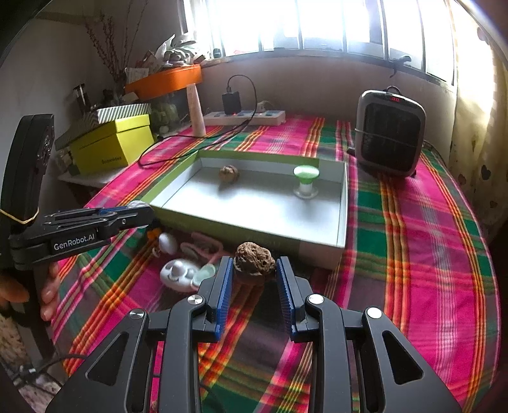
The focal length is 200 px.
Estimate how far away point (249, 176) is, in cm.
29.4
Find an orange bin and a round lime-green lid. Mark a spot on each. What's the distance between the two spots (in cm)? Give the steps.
Orange bin: at (164, 82), depth ≈ 45.9 cm
Round lime-green lid: at (305, 172), depth ≈ 23.3 cm
Gap across the image ≈ 48.7 cm
Depth gap = 45.9 - 23.3 = 22.6 cm
Distance = √(gap across the image² + depth gap²) = √(48.7² + 22.6²) = 53.7 cm
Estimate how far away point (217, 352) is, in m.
0.125
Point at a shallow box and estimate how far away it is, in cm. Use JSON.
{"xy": [260, 210], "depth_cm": 23.7}
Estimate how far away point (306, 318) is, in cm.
6.9
